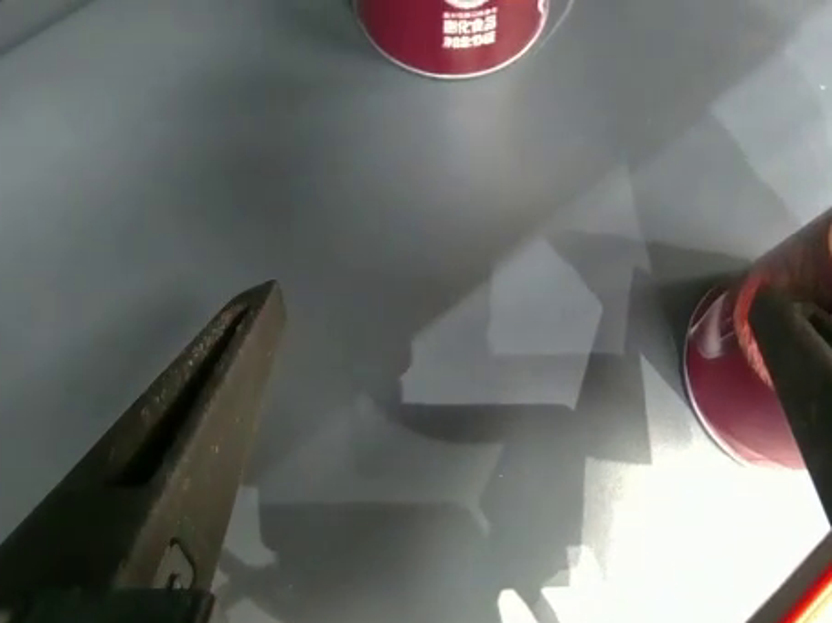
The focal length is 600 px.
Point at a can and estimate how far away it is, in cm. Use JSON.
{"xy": [452, 39], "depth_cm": 20.6}
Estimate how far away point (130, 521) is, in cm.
7.3
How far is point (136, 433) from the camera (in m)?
0.087
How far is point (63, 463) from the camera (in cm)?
18.4
